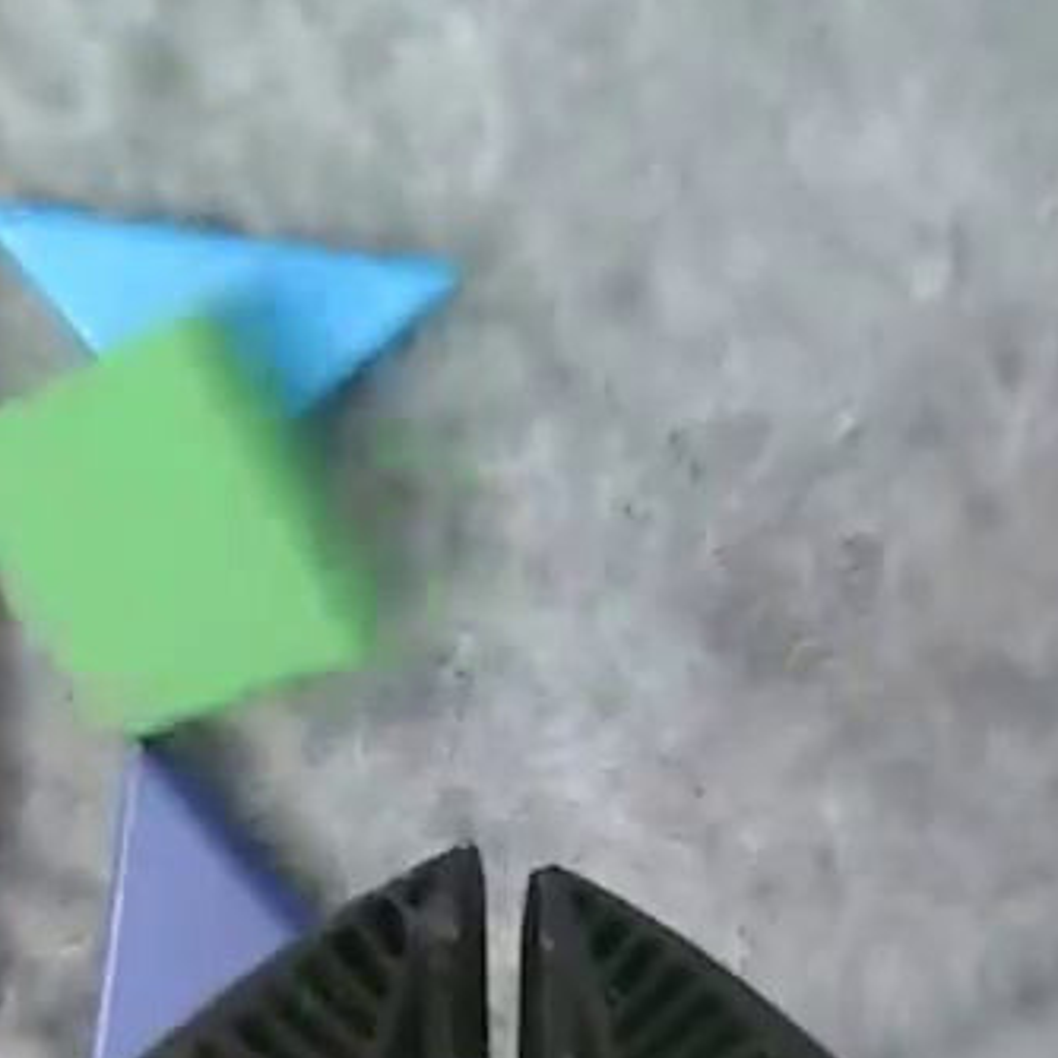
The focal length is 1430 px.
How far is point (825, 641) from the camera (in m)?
0.16
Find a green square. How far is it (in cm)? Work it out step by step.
Position in the image: (140, 505)
Opposite edges: (72, 375), (243, 693)
Apparent size = √((243 − 72)² + (693 − 375)²) = 361 px
True size ≈ 3.4 cm
Depth = focal length × true size / apparent size = 1430 × 3.4 / 361 = 13.5 cm
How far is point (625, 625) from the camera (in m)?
0.16
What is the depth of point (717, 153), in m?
0.14
